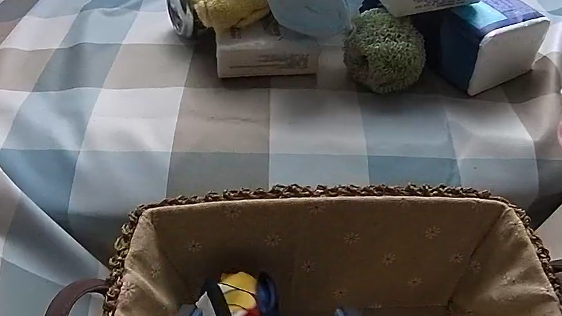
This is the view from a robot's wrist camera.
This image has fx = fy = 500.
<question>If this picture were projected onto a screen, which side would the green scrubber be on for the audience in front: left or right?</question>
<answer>right</answer>
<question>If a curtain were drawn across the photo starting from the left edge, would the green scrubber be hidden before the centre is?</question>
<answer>no</answer>
